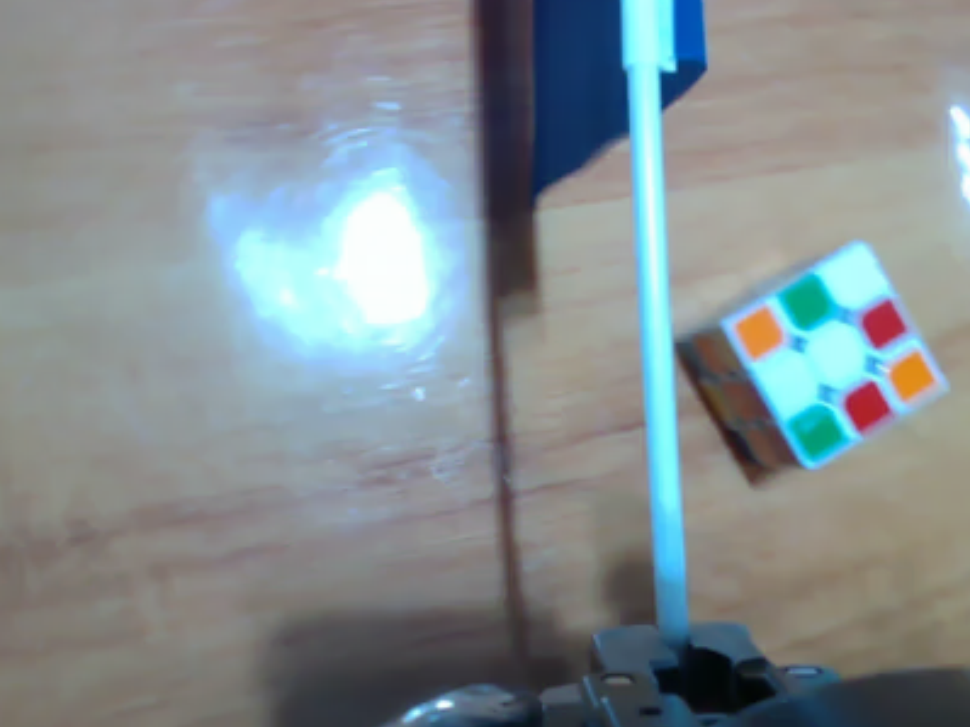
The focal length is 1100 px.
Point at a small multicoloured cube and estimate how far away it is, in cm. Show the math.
Position in the image: (813, 368)
Endpoints: (718, 421), (905, 311)
Size in pixels = √((905 - 718)² + (421 - 311)²) = 217 px
True size ≈ 7.4 cm
Depth = focal length · true size / size in pixels = 1100 · 7.4 / 217 = 37.5 cm
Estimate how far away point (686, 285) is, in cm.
39.4
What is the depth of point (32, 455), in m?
0.368
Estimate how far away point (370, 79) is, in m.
0.379
